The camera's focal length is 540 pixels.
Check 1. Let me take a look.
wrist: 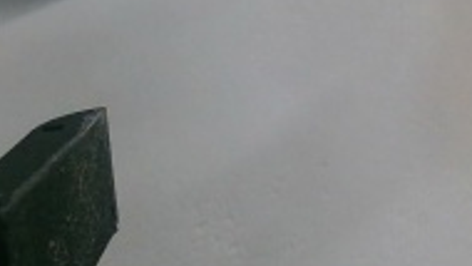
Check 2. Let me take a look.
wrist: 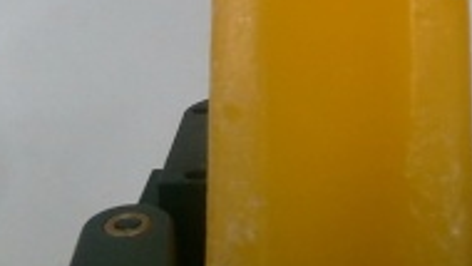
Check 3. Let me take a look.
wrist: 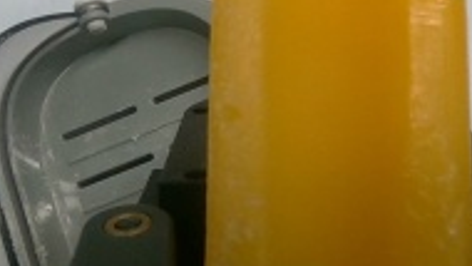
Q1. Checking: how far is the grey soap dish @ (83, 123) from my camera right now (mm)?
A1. 176 mm

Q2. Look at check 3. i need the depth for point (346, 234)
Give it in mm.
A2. 69 mm

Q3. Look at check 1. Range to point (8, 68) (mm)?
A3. 190 mm

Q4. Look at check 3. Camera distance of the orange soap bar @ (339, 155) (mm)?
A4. 70 mm

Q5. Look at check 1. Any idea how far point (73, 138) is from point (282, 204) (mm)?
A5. 94 mm

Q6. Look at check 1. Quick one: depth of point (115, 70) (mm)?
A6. 193 mm

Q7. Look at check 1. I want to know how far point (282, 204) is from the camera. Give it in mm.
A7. 175 mm

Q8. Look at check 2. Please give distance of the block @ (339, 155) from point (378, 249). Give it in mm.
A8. 13 mm

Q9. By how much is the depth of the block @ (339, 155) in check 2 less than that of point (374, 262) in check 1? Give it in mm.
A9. 99 mm

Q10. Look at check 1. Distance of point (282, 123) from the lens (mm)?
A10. 189 mm

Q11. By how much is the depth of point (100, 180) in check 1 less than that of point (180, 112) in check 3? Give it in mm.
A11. 68 mm

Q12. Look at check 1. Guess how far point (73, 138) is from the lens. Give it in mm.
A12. 94 mm

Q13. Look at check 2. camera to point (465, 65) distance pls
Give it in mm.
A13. 72 mm

